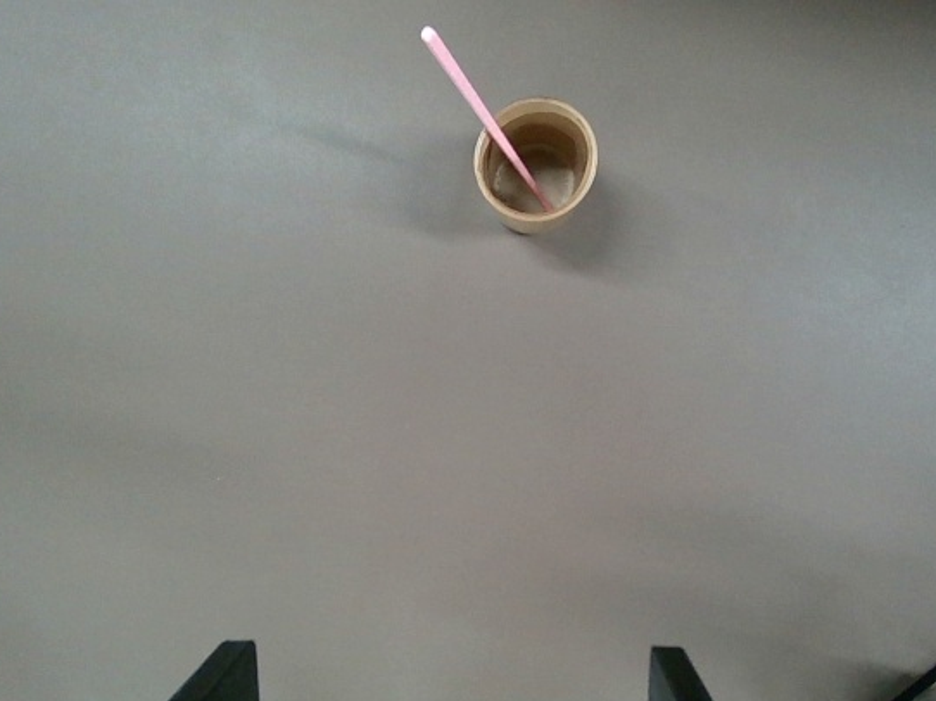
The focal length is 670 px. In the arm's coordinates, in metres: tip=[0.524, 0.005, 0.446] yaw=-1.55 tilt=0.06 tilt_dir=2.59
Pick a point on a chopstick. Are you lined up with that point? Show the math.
Chopstick: at (486, 118)
Spot straight below the gripper: (502, 401)
Error right in the picture ≈ -0.004 m
Error up in the picture ≈ 0.203 m
Picture right, in the arm's axes = (cos(yaw), sin(yaw)) = (cos(-1.55), sin(-1.55)) = (0.021, -1.000)
Picture up, in the arm's axes = (-sin(yaw), cos(yaw)) = (1.000, 0.021)
Move = error right × picture right + error up × picture up = -0.004 × (0.021, -1.000) + 0.203 × (1.000, 0.021) = (0.203, 0.008) m
Goal = tip + move = (0.524, 0.005) + (0.203, 0.008) = (0.727, 0.013) m
Length of the move = √(0.203² + 0.008²) = 0.203 m
Lined up (within 0.02 m)? 0.203 ≥ 0.02, so no
